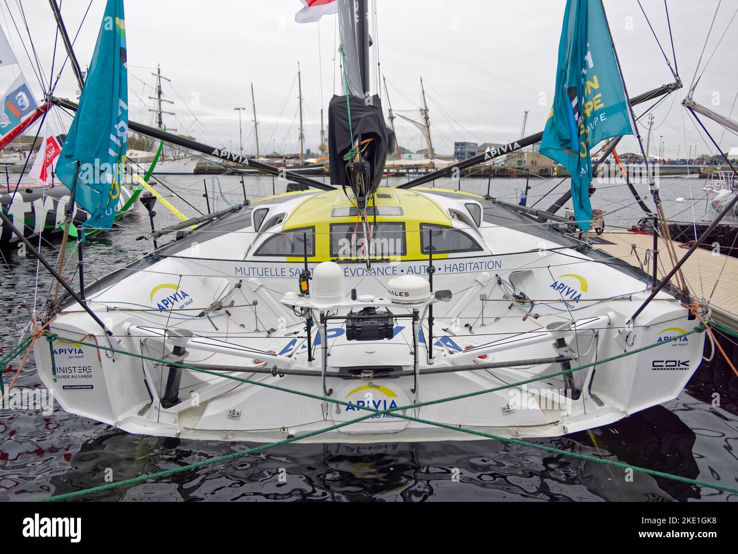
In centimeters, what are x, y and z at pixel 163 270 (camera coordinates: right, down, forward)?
(-241, -8, 538)

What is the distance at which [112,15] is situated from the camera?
4.00 metres

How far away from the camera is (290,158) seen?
206ft

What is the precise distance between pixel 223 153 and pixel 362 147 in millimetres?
2374

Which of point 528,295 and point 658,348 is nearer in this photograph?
point 658,348

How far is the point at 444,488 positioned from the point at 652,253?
8.97 ft

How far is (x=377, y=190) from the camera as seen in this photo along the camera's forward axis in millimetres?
7211

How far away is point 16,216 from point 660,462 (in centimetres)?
1815

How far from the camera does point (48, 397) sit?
206 inches

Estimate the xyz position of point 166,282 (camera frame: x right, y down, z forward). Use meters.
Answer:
(-2.30, 0.06, 5.20)

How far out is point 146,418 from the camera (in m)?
3.83

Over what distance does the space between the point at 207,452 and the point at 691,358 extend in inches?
161

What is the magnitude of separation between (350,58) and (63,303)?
13.5ft

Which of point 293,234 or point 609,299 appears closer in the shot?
point 609,299

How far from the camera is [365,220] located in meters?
5.37

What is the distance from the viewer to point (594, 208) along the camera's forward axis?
2200 centimetres

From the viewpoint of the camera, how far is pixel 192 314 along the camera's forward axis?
5.32 m

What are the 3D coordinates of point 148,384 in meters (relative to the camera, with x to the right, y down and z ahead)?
(-1.89, 0.92, 3.92)

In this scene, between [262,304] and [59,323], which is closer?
[59,323]

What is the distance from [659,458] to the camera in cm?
396

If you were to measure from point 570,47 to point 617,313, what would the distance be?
2.74 m
